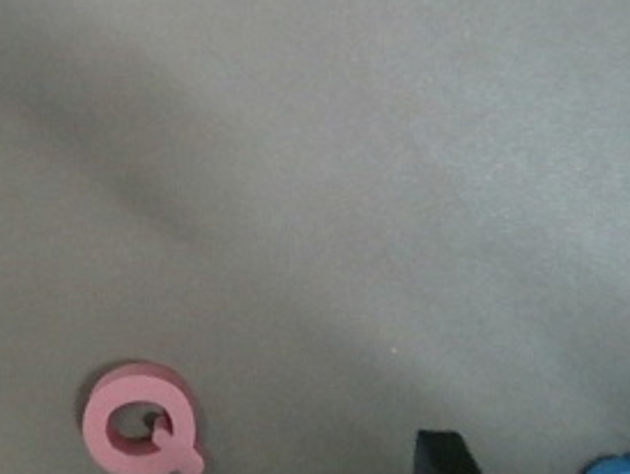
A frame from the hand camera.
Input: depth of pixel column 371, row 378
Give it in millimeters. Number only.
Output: 266
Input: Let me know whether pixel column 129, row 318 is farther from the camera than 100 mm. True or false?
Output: True.
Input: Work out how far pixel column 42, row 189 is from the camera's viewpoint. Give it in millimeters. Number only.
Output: 235
